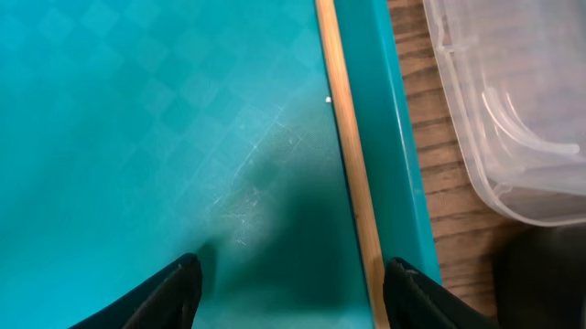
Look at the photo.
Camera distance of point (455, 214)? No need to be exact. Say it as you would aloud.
eleven centimetres
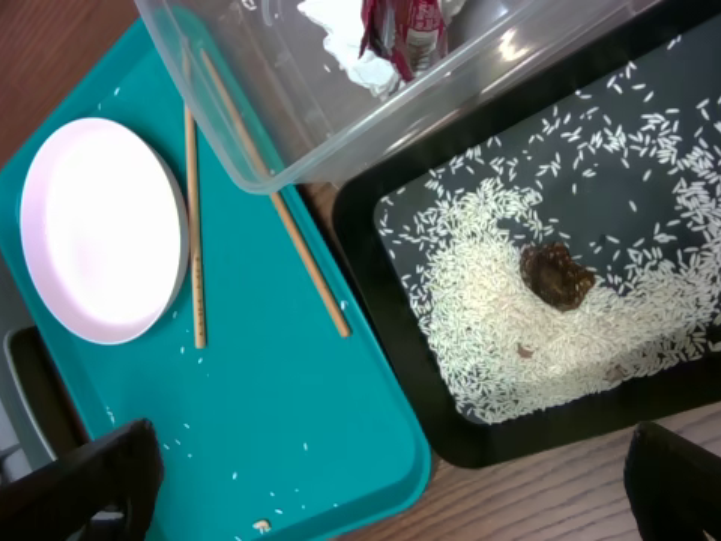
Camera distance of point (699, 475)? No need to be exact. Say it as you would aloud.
seven centimetres
